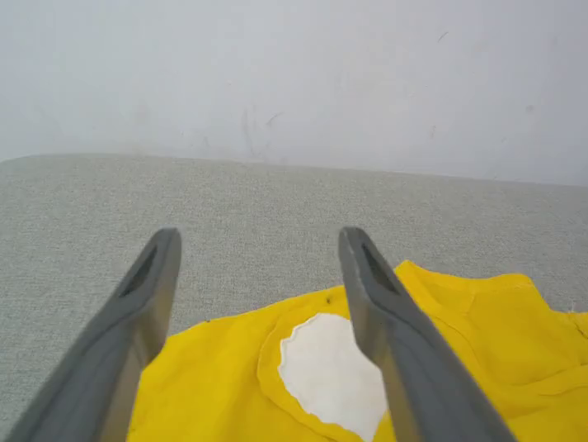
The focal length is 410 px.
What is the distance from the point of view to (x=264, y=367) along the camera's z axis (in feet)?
0.731

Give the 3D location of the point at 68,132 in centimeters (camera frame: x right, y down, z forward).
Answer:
(-32.2, -12.4, 55.1)

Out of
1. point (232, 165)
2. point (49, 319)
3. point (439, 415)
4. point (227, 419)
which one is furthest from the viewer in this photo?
point (232, 165)

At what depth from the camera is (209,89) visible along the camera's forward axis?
521 millimetres

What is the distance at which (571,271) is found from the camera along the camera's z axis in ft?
1.048

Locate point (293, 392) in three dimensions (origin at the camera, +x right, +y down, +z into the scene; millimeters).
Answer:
(-1, 86, 213)

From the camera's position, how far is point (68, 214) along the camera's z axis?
329 millimetres

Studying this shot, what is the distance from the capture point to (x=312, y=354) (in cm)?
23.3

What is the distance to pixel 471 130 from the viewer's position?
1.900 ft

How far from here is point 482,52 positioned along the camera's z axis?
1.657 ft

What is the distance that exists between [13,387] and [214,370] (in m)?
0.106

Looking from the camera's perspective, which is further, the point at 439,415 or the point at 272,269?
the point at 272,269

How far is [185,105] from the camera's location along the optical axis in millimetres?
533

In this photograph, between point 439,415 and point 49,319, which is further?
point 49,319

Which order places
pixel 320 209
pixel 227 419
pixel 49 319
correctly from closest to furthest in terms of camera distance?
pixel 227 419
pixel 49 319
pixel 320 209

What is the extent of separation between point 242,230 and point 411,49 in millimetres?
341

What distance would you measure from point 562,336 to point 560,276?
7.8 centimetres

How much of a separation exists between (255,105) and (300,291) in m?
0.338

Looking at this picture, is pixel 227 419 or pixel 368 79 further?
pixel 368 79

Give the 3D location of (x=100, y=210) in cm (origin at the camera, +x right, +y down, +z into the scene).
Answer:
(-16.4, -0.8, 33.4)

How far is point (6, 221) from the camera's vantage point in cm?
31.7

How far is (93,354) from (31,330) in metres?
0.213
